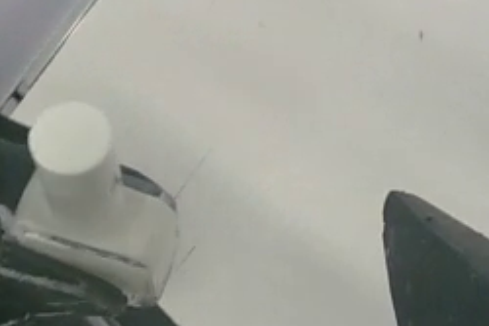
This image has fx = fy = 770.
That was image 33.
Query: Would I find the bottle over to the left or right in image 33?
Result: Left.
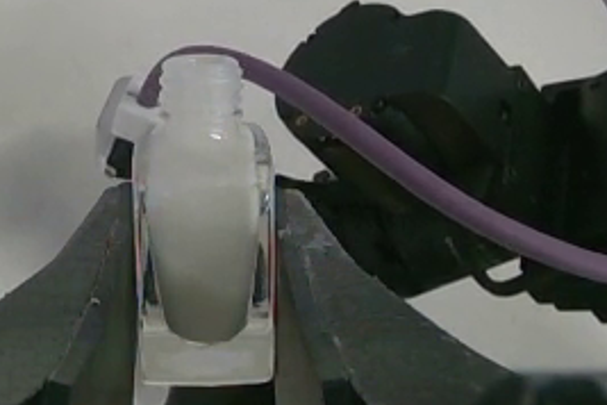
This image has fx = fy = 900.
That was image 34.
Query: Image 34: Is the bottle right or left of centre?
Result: Left.
